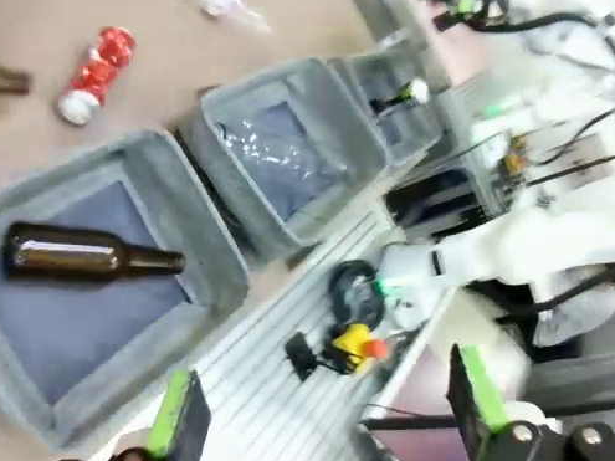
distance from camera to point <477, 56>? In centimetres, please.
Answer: 232.6 centimetres
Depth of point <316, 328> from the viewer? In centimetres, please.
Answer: 87.1 centimetres
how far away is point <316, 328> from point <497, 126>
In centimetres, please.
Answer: 147.9 centimetres
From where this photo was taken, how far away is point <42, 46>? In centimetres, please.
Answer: 44.2 centimetres
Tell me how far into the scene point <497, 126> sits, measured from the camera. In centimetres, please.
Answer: 188.6 centimetres
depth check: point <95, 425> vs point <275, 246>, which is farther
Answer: point <275, 246>
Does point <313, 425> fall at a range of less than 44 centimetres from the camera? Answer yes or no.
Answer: no
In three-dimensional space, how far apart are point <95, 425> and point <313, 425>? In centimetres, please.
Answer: 52.4 centimetres
